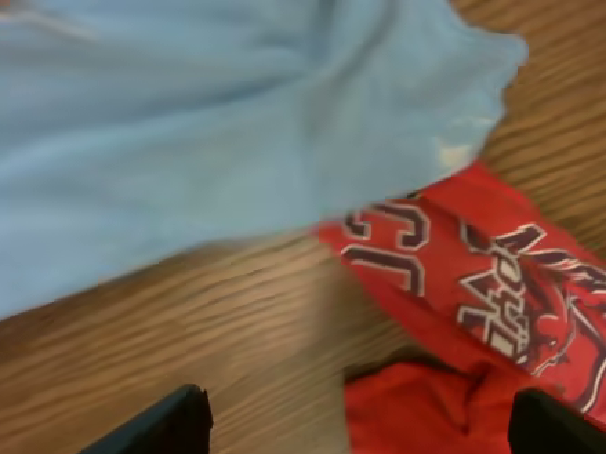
- whats the distance gripper tips -> the blue fabric at <242, 116>
Report lengths in inches. Format: JSON
- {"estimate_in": 8.4}
